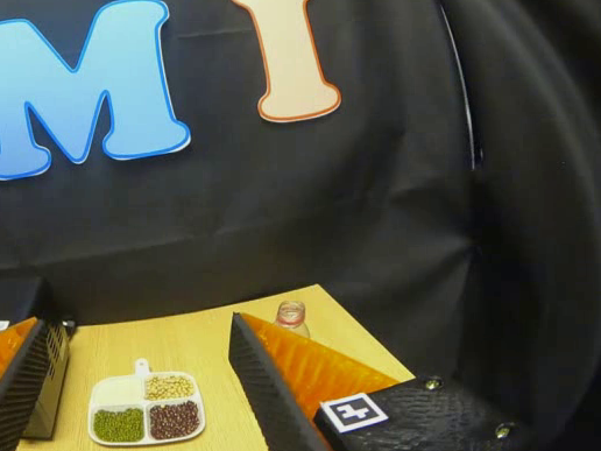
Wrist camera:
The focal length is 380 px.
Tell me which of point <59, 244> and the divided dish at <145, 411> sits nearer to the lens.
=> The divided dish at <145, 411>.
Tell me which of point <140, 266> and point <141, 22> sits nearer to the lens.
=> Point <141, 22>.
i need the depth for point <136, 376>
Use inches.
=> Approx. 17.3in.
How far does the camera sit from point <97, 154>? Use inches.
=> Approx. 18.3in.
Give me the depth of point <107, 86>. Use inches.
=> Approx. 17.3in.
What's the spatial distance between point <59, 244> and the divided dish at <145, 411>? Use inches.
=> Approx. 12.4in.
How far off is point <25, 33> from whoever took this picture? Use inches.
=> Approx. 13.9in.
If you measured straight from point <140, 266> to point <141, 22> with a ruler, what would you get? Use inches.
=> Approx. 17.1in.
